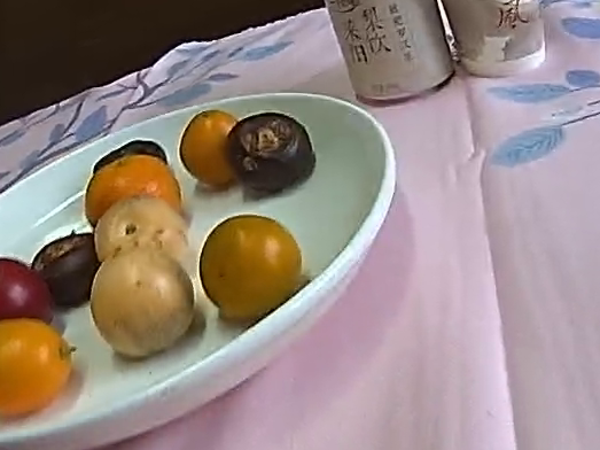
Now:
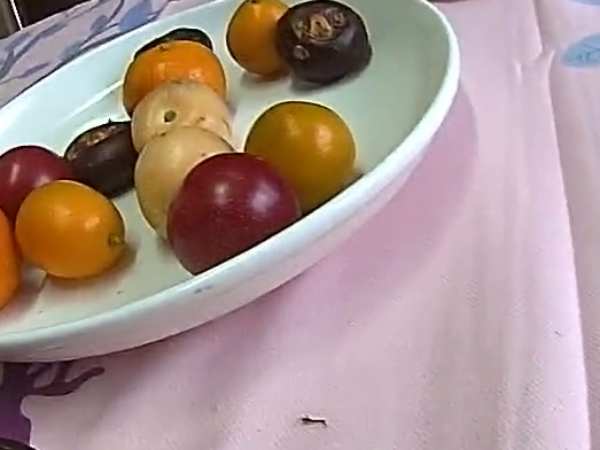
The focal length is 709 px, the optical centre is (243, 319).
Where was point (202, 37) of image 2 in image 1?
[157, 150]
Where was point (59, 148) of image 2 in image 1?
[27, 259]
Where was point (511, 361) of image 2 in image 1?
[448, 442]
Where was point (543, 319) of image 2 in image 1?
[476, 403]
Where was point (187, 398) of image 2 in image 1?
out of view
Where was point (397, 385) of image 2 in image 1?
out of view
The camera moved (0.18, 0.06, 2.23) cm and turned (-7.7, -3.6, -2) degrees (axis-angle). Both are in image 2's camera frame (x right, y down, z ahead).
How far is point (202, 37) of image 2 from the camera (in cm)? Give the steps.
In image 1: (157, 150)
Lens distortion: too large to triangulate
Depth by eye ≈ 35.7 cm
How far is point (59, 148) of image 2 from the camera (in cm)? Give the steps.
In image 1: (27, 259)
Lens distortion: too large to triangulate
Depth by eye ≈ 35.8 cm
